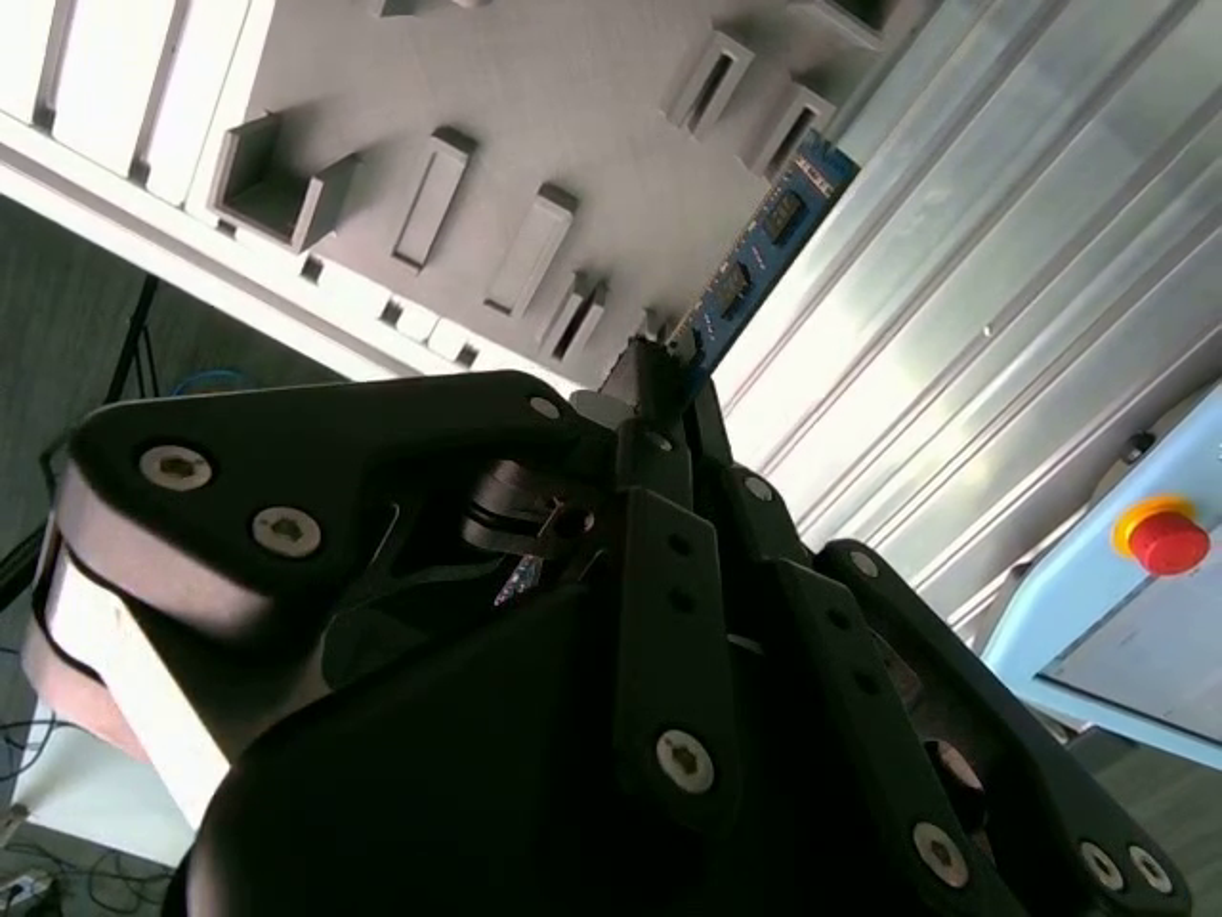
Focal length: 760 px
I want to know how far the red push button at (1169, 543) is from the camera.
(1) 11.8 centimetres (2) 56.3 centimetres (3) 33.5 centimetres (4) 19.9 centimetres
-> 3
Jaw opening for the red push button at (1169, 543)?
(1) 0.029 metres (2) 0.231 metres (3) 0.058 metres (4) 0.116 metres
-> 1
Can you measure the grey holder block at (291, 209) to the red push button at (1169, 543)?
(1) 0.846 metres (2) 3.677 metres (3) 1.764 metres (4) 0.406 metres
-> 4
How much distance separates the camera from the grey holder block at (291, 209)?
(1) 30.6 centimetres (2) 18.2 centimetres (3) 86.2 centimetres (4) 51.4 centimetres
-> 1
